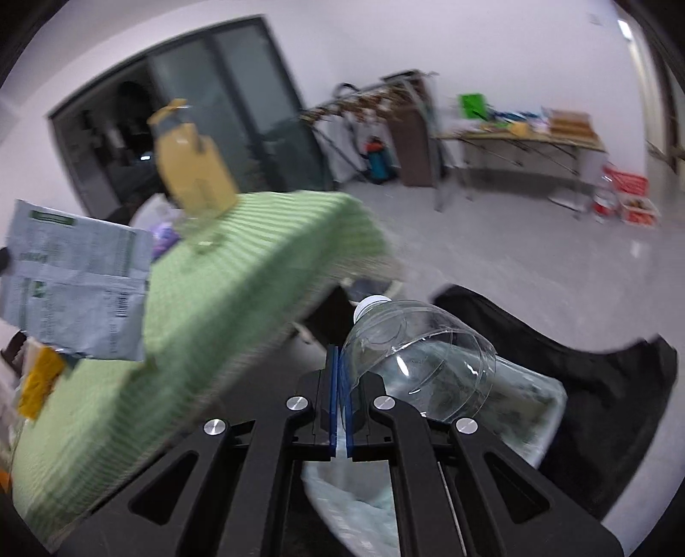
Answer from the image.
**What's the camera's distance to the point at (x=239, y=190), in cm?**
219.9 centimeters

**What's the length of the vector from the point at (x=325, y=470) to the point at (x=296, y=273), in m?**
0.227 meters

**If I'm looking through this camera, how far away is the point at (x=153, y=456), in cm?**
20.1 centimeters

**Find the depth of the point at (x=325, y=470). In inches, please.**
9.5 inches

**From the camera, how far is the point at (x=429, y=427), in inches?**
2.9 inches

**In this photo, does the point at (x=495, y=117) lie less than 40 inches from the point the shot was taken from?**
no

